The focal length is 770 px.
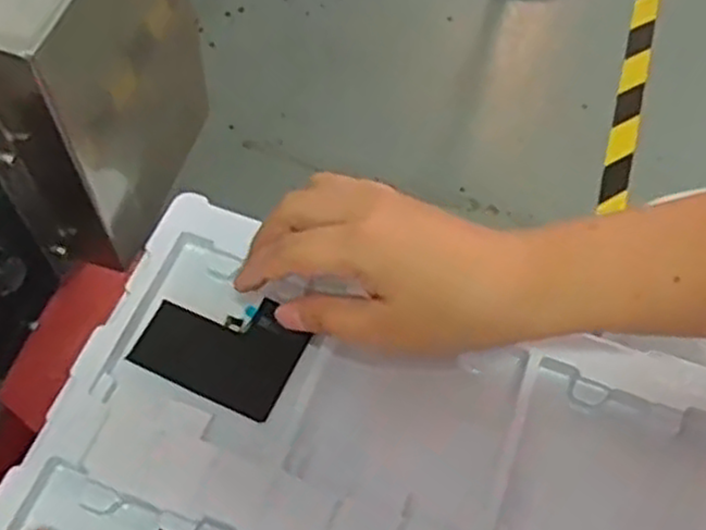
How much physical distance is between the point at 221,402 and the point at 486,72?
1.033 m

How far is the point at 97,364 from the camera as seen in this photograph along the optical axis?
1.241 ft

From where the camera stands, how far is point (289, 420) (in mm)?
370

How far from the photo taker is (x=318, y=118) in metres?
1.231

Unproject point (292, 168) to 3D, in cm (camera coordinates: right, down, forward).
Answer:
(-9.2, -14.7, 117.3)

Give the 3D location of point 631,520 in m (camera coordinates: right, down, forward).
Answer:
(0.129, 0.118, 0.354)

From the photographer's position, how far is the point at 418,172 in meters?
1.189

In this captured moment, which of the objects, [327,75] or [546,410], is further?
[327,75]

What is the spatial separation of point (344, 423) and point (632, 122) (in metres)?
1.055

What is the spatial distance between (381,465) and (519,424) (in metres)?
0.072

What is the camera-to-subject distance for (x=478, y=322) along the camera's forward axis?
0.325m

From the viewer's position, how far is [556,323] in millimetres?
323

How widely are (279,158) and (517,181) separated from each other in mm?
372

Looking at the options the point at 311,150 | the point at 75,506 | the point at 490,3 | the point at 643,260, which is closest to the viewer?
the point at 643,260

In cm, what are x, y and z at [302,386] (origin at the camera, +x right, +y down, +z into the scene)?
(-2.5, 6.0, 37.9)

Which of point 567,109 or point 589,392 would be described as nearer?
point 589,392

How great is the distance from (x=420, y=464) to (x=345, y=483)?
37 millimetres

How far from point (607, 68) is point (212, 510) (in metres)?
1.179

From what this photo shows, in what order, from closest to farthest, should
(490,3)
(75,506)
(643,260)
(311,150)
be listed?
(643,260)
(75,506)
(311,150)
(490,3)

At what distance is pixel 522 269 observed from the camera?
1.058 ft

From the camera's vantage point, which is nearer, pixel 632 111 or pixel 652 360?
pixel 652 360

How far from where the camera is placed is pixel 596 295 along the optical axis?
317 millimetres

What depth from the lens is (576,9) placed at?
54.28 inches
